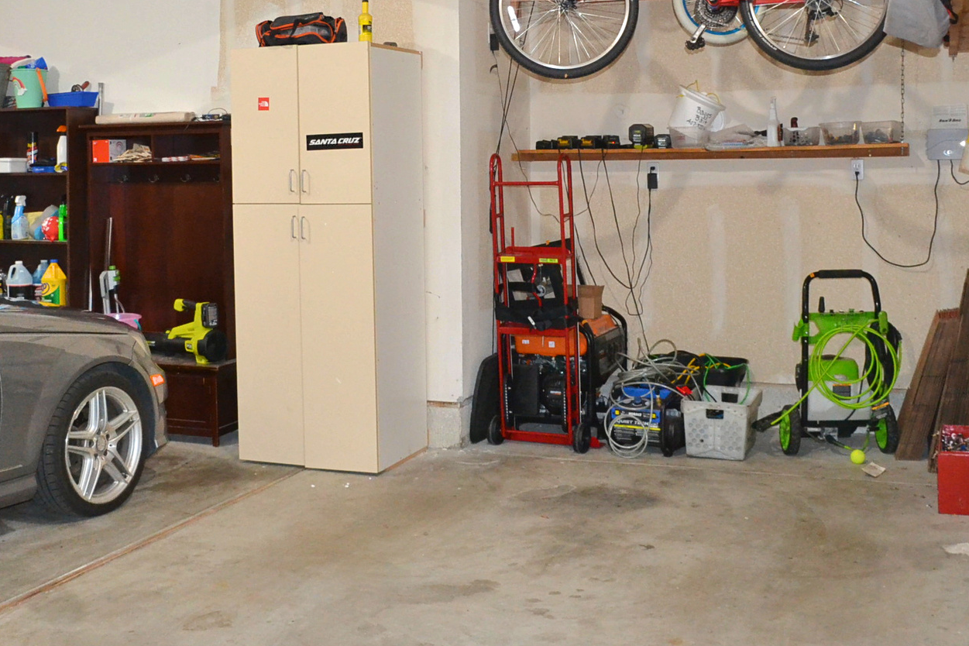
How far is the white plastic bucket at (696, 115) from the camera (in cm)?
573.0
